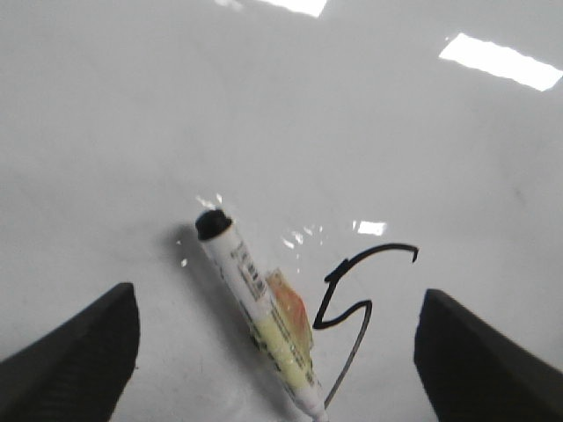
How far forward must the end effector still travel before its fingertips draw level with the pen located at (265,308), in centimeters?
6.6 cm
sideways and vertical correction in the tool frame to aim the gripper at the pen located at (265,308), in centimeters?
left: 0.6 cm; down: 4.4 cm
